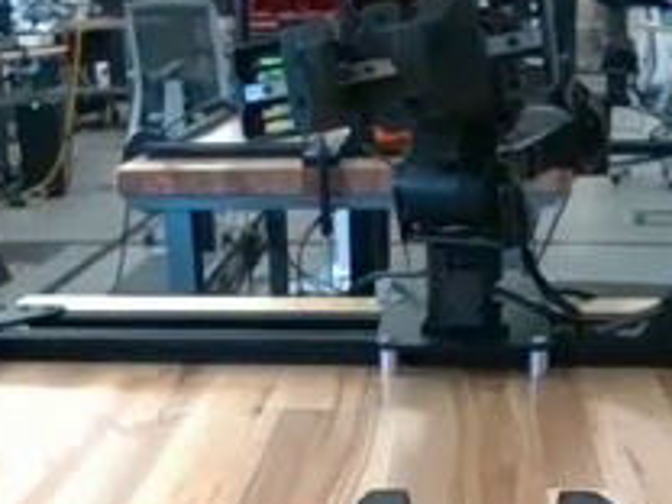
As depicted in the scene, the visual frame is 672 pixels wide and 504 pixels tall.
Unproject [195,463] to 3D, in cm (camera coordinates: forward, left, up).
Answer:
(60.9, 8.2, -12.4)

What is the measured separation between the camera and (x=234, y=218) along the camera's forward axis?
2559 millimetres

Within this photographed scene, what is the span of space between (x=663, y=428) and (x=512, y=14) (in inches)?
10.40

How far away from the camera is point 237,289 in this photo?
2.51 metres

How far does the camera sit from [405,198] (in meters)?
0.75

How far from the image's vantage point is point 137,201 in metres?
1.90

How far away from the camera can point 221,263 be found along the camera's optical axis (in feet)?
7.25

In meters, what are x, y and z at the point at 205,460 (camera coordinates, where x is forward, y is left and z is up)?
(0.613, 0.077, -0.123)

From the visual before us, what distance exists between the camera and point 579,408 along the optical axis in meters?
0.67

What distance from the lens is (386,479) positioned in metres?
0.58

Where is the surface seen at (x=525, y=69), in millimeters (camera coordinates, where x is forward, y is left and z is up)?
(587, -105, 100)

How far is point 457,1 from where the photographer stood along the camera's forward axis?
56.2cm

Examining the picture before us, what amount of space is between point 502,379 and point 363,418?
0.384 feet

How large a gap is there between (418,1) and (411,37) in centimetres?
4.2

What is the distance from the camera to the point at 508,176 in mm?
727

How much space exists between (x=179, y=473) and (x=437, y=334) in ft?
0.79
